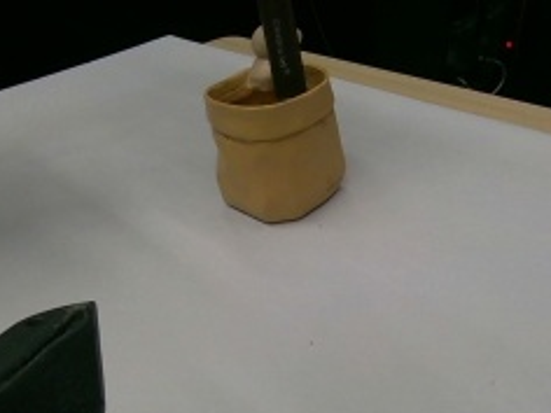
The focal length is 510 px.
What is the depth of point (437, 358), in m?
0.232
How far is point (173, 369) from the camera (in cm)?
24.0
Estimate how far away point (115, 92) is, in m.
0.537
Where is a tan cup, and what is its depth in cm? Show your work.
Pixel: (279, 152)
Opposite edges: (218, 154), (336, 135)
Apparent size = √((336 - 218)² + (154 - 135)²) = 120 px
True size ≈ 7.3 cm
Depth = focal length · true size / apparent size = 510 · 7.3 / 120 = 31.0 cm
